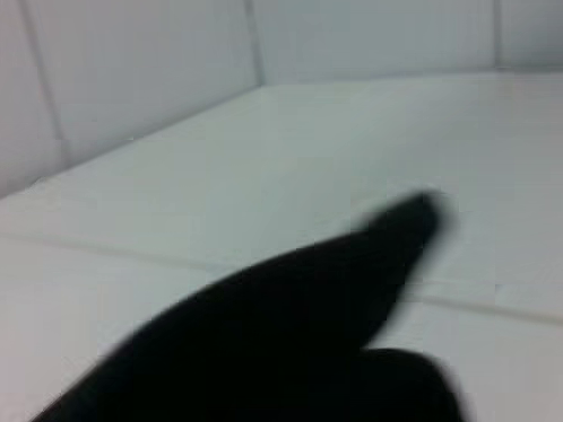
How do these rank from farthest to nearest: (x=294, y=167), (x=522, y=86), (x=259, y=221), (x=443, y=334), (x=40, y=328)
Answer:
(x=522, y=86), (x=294, y=167), (x=259, y=221), (x=40, y=328), (x=443, y=334)

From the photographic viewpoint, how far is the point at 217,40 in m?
1.066

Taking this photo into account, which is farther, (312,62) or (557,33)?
(312,62)

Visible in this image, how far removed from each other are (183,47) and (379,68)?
0.297 m

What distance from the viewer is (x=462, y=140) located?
69.6 cm

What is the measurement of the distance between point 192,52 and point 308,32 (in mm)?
188

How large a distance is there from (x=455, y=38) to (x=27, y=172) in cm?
59.9

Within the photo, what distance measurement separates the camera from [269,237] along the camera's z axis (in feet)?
1.794

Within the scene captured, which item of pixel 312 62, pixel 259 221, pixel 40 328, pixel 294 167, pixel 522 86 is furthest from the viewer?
pixel 312 62

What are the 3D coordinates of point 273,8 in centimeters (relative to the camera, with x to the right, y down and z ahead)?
(-1.4, -32.6, 109.6)

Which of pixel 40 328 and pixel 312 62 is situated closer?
pixel 40 328

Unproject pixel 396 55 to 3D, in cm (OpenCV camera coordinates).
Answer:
(17.1, -23.2, 101.7)

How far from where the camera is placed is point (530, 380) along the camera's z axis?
0.324 metres

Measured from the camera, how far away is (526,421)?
300 millimetres

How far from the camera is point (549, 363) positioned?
33.3 centimetres

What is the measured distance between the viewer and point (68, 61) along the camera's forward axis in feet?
2.855

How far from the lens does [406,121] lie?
31.87 inches

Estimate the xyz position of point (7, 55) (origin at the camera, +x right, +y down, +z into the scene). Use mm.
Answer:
(-321, -183, 807)

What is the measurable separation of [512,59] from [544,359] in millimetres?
678

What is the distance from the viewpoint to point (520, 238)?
1.526ft

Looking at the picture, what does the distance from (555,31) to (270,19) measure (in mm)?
440

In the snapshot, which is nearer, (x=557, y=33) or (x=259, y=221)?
(x=259, y=221)

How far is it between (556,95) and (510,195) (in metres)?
0.314
